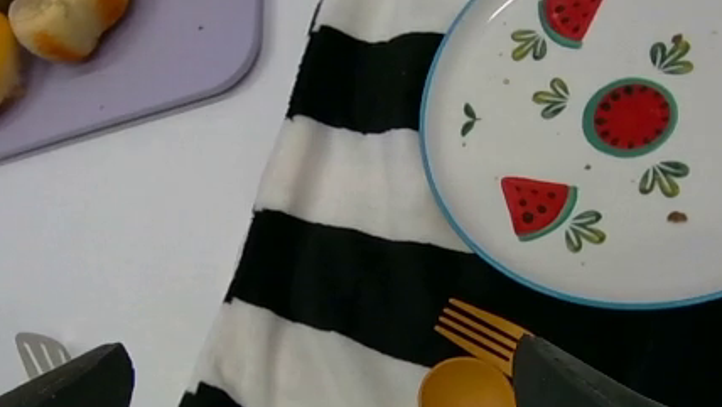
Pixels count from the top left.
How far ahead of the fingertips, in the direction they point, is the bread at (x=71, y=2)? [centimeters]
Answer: 34.6
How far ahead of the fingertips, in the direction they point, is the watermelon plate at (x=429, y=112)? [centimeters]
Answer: 20.3
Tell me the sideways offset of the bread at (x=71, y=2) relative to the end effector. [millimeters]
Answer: 178 to the left
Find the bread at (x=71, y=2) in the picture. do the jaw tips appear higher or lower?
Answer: lower
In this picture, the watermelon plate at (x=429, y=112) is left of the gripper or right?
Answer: right
